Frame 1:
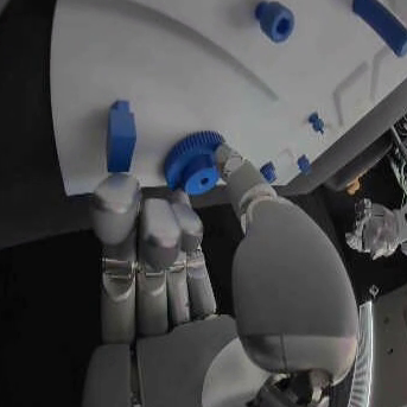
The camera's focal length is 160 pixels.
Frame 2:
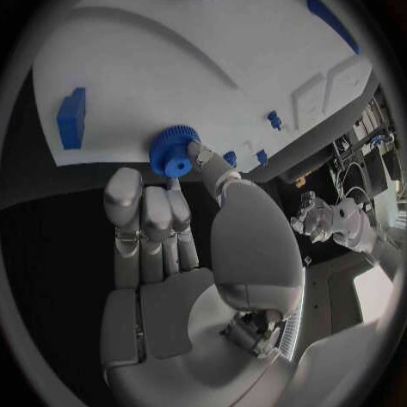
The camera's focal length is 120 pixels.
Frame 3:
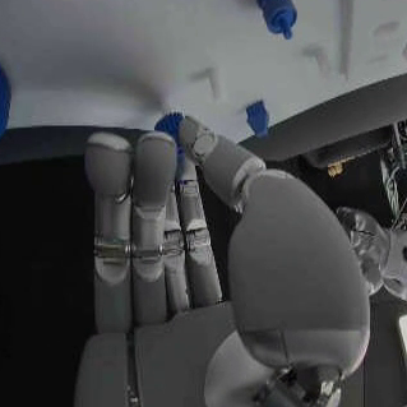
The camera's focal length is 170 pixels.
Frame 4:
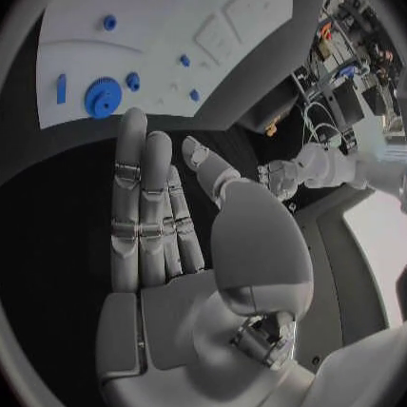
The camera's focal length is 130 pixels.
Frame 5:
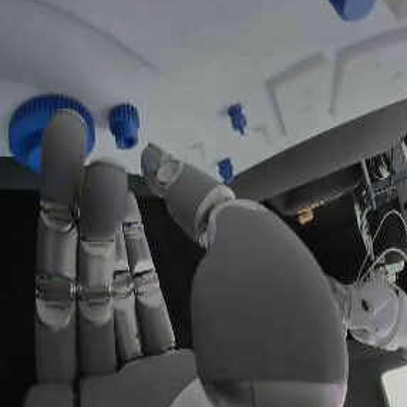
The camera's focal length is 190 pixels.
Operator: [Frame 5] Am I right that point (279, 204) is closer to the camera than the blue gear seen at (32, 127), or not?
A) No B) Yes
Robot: A
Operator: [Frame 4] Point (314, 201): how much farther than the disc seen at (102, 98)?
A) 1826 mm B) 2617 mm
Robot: A
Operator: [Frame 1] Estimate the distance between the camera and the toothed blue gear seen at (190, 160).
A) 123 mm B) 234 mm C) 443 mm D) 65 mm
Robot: A
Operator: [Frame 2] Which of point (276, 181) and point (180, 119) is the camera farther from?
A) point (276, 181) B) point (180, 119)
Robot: A
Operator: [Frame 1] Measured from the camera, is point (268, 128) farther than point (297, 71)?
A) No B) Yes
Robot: B
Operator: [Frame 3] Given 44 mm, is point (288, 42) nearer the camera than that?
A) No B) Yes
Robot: A
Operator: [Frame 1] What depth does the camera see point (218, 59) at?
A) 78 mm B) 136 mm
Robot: A
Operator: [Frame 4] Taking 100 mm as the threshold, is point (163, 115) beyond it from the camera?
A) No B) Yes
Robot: B
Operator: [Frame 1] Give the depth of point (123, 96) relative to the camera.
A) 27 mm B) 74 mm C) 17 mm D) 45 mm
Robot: B
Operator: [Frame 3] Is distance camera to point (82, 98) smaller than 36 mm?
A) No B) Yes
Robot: A
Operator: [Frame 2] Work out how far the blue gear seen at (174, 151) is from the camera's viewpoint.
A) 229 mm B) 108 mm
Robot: B
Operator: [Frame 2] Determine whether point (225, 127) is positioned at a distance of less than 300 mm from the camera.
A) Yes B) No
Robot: A
